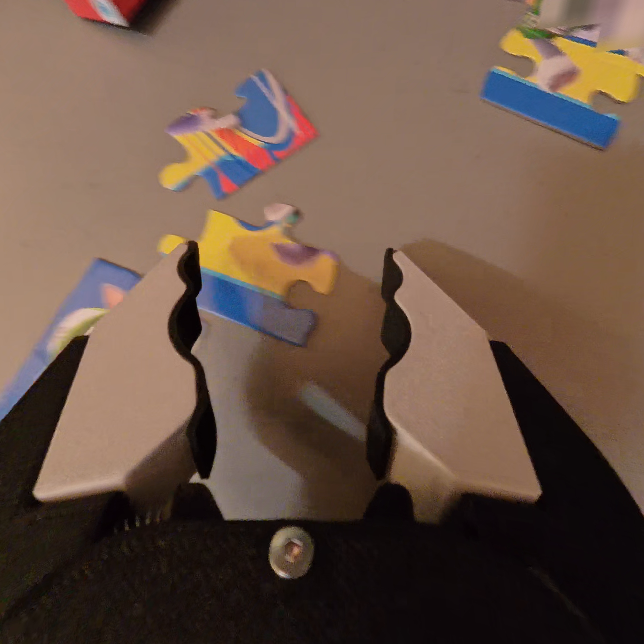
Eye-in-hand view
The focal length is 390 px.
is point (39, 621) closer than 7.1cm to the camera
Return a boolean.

True

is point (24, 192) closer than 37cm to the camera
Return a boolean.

True

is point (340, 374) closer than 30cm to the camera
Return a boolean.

True

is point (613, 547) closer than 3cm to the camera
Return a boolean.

False

